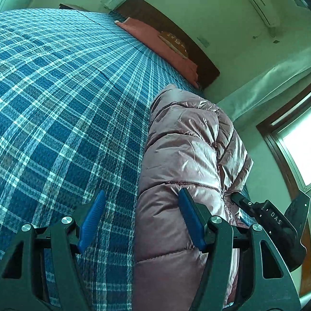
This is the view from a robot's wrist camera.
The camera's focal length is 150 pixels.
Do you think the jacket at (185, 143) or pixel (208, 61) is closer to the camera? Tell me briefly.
Closer: the jacket at (185, 143)
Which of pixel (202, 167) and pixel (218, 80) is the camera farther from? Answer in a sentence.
My answer is pixel (218, 80).
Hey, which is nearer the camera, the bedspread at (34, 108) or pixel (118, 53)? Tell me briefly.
Going with the bedspread at (34, 108).
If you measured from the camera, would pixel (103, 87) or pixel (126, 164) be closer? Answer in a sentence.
Pixel (126, 164) is closer.
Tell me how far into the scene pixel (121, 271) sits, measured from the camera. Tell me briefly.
About 10.9 centimeters.
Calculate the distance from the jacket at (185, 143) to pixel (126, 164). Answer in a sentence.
It's about 8.2 centimeters.
